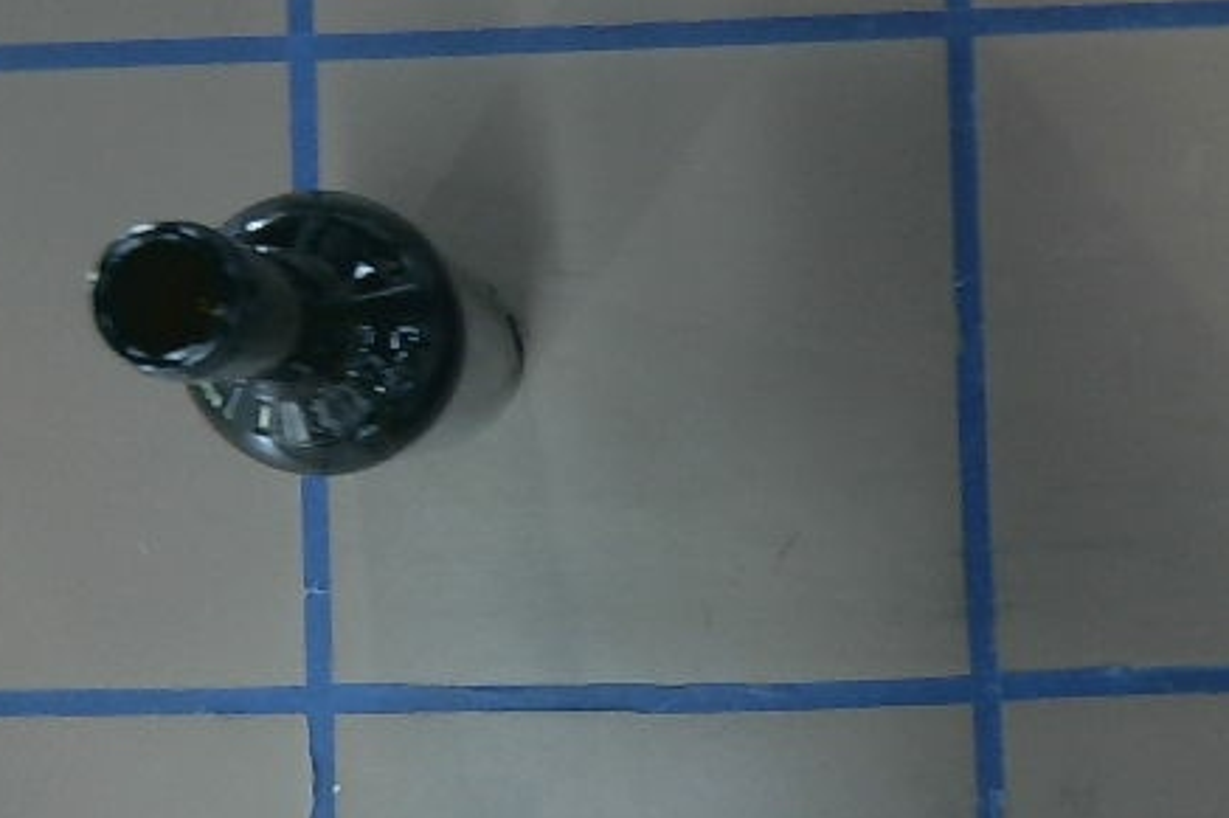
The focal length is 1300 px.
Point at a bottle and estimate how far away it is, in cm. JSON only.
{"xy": [324, 338], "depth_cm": 28.8}
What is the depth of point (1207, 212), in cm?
46.9
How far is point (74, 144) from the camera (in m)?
0.482
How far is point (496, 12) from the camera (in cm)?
47.7
